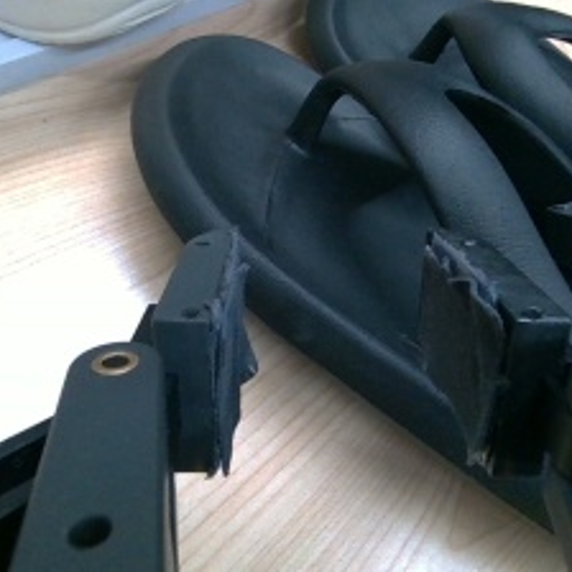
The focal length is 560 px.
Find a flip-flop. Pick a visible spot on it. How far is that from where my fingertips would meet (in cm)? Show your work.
Where the fingertips would meet: at (327, 275), depth: about 11.2 cm
Flip-flop: at (333, 172), depth: about 21.3 cm
Forward = object depth - fingertip depth = 21.3 - 11.2 = 10.1 cm
Right of the fingertips: about 1.1 cm
Down from the fingertips: about -3.8 cm
Straight-line distance = sqrt(forward^2 + right^2 + down^2) = sqrt(10.1^2 + 1.1^2 + (-3.8)^2) = 10.8 cm
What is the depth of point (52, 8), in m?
0.18
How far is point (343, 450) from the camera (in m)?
0.18
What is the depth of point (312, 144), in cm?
21.3
